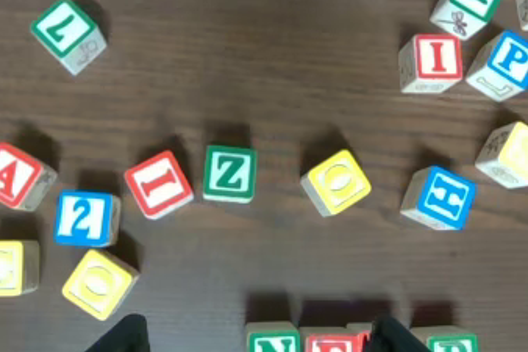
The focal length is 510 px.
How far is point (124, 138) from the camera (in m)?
0.326
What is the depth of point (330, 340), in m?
0.289
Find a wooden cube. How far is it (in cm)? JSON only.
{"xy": [519, 150], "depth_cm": 31.4}
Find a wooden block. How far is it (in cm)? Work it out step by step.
Location: (2, 274)
Endpoints: (3, 241), (3, 296)
Apparent size = 296 − 241 = 55 px
Physical size ≈ 3.0 cm
Distance = focal length × physical size / apparent size = 510 × 3.0 / 55 = 27.8 cm
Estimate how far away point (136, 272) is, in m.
0.308
